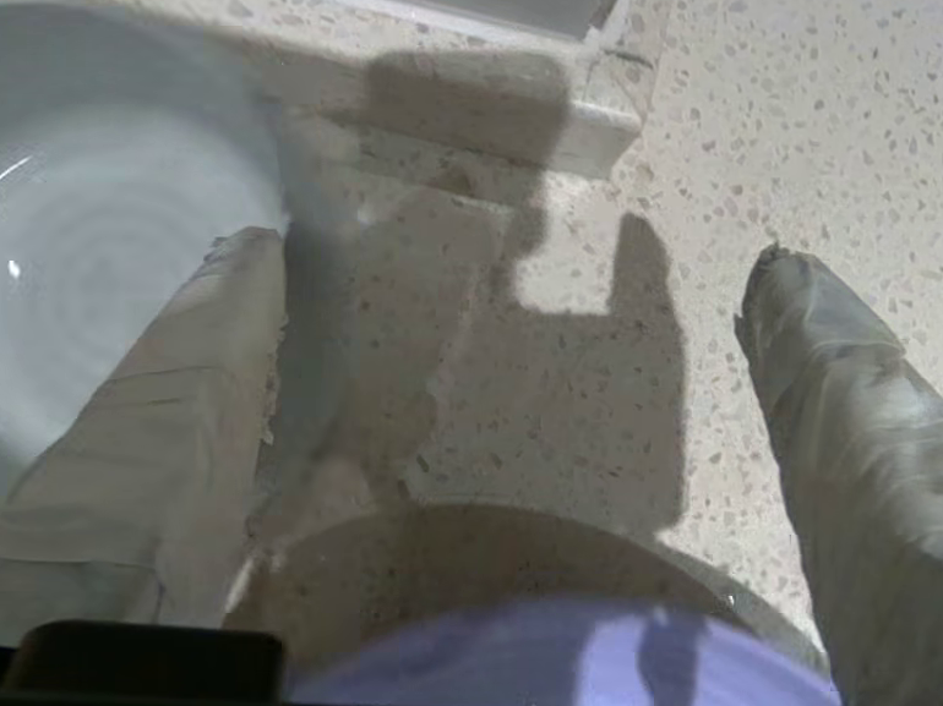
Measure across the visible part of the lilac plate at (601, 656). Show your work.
Actual span ≈ 11.3 cm
Opposite edges: (366, 646), (811, 665)
Span in pixels = sqrt((811 - 366)^2 + (665 - 646)^2) = 445 px
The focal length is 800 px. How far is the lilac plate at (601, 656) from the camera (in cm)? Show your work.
Depth = focal length * actual span / span in pixels = 800 * 11.3 / 445 = 20.3 cm
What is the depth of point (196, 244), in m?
0.209
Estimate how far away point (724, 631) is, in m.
0.202
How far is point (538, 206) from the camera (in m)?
0.220
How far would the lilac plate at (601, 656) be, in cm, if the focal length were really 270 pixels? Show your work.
Depth = focal length * actual span / span in pixels = 270 * 11.3 / 445 = 6.9 cm
